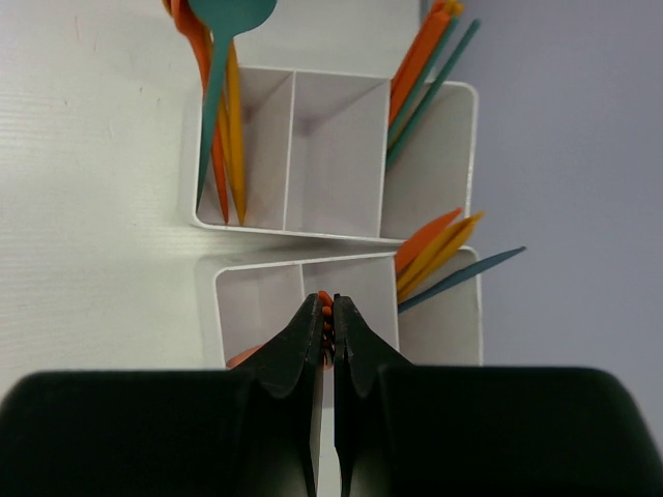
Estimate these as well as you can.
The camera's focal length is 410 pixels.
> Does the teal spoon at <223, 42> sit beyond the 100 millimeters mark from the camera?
Yep
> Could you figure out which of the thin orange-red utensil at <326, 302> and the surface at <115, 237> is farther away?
The surface at <115, 237>
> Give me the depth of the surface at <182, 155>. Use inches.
11.3 inches
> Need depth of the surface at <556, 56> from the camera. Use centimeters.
32.1 centimeters
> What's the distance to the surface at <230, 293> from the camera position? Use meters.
0.309 meters
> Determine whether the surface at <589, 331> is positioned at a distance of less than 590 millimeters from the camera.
Yep
